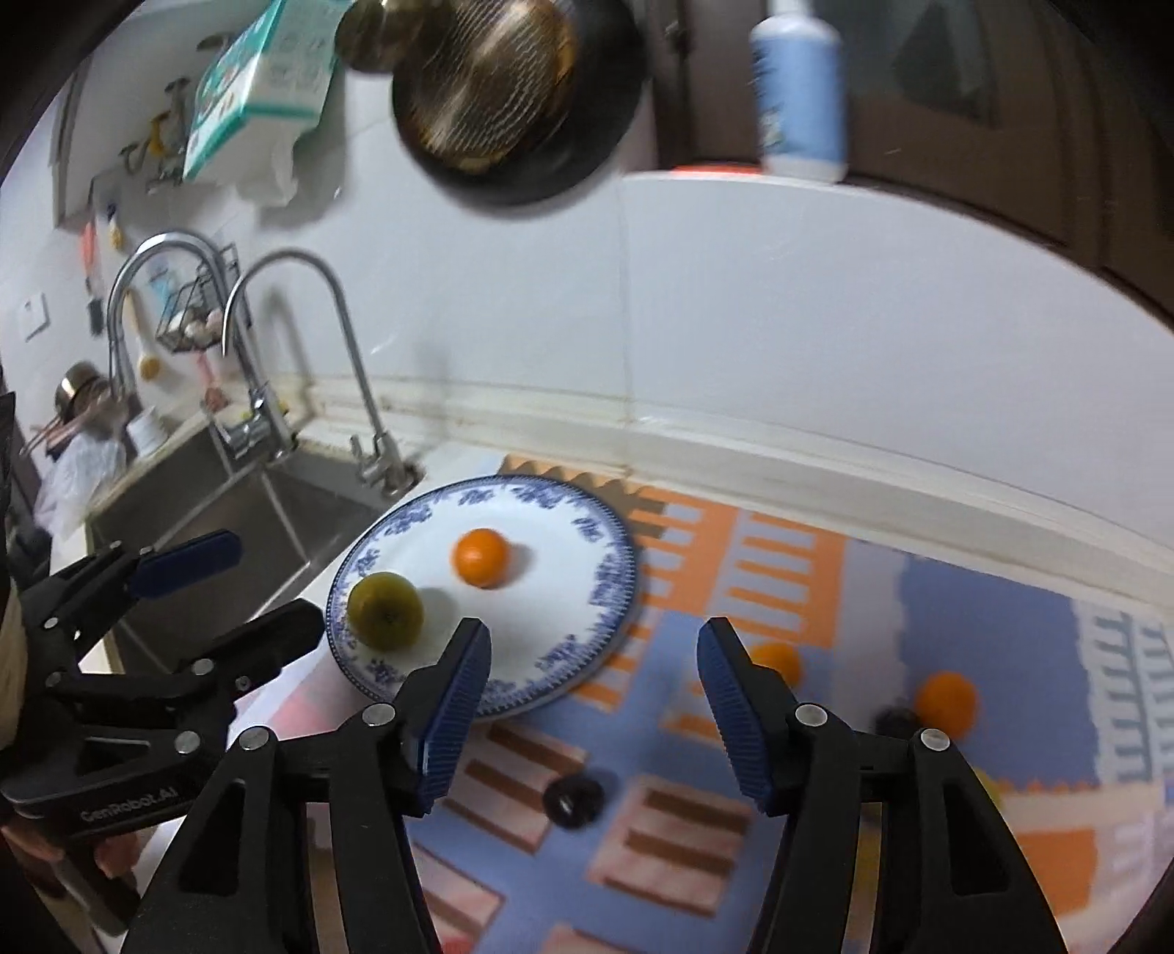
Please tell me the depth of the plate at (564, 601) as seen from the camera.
27.8 cm

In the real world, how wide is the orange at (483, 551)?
3.8 cm

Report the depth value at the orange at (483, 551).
28.0 cm

